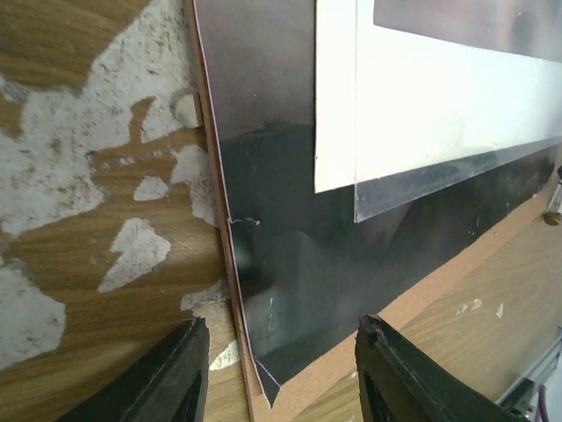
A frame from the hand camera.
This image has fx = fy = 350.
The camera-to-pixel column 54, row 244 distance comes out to 7 cm.
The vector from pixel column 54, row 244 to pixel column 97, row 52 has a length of 4 cm.
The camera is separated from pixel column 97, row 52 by 7 cm.
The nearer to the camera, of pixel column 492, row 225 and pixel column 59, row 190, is pixel column 59, row 190.
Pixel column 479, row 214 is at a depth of 21 cm.
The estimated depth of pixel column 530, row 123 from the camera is 23 cm.
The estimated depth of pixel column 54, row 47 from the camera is 6 cm.
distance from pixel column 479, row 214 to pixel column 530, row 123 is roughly 8 cm
